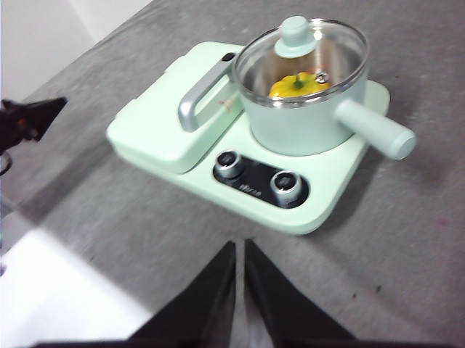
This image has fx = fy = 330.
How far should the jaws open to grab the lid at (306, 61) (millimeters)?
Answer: 95 mm
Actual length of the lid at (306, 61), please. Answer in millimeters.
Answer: 152 mm
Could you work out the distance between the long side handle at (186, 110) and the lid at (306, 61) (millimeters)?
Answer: 159 mm
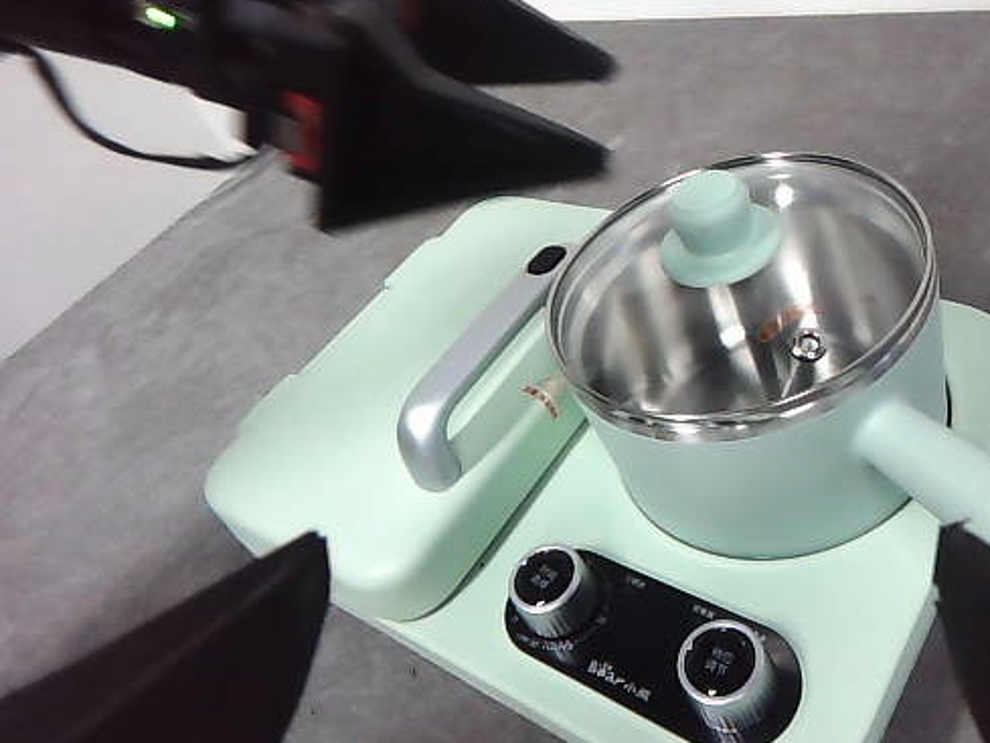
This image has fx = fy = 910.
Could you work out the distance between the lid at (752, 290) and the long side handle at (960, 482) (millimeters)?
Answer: 104 mm
